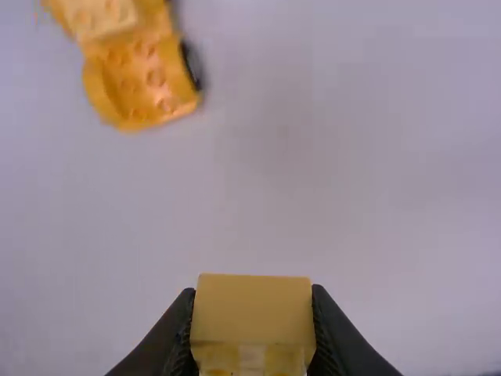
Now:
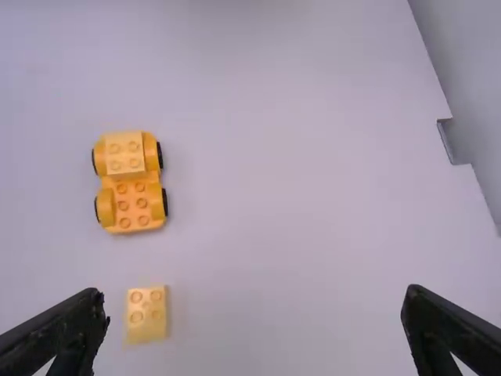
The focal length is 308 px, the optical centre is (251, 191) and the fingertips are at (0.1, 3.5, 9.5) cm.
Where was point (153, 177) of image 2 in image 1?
[161, 24]
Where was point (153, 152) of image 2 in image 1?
out of view
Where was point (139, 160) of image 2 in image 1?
[122, 3]
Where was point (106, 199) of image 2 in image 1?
[98, 85]
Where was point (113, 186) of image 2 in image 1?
[100, 53]
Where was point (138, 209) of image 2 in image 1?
[152, 90]
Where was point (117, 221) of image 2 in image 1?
[129, 113]
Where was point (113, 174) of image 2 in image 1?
[88, 37]
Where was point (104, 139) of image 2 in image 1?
out of view
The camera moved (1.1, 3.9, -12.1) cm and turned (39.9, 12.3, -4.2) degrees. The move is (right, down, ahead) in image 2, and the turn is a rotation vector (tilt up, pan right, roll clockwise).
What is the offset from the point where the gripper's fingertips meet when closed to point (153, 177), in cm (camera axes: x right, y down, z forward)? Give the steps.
Match in image 1: (161, 24)
Lens distortion: small
With the camera's turn undone = (161, 24) rotated by (-39.9, -12.3, 4.2) degrees = (101, 242)
Disparity in y = 242 - 177 = 65 px
Pixels from centre = 242 - 191 = 51 px
Depth = (focal length * move down - pixels from centre * move ahead) / disparity = (308 * 3.9 - 51 * (-12.1)) / 65 = (1201.2 - (-617.1)) / 65 = 1818.3 / 65 = 28.0 cm
Right of the camera = (x - centre x) * depth / focal length = (153 - 251) * 28.0 / 308 = -8.9 cm
Down from the camera = (y - centre y) * depth / focal length = (177 - 191) * 28.0 / 308 = -1.3 cm
Offset = (right, down, depth) - fingertips = (-8.9, -1.3, 28.0) - (0.1, 3.5, 9.5) = (-9.0, -4.8, 18.5) cm
Is that point where the fingertips would close? no
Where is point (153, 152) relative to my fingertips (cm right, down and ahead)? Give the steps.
Match in image 1: out of view, so can't triangulate
Depth ~ 28.2 cm
Right of the camera = (x - centre x) * depth / focal length = (153 - 251) * 28.2 / 308 = -9.0 cm
Down from the camera = (y - centre y) * depth / focal length = (152 - 191) * 28.2 / 308 = -3.6 cm
Offset = (right, down, depth) - fingertips = (-9.0, -3.6, 28.2) - (0.1, 3.5, 9.5) = (-9.1, -7.1, 18.7) cm
Is that point where the fingertips would close? no
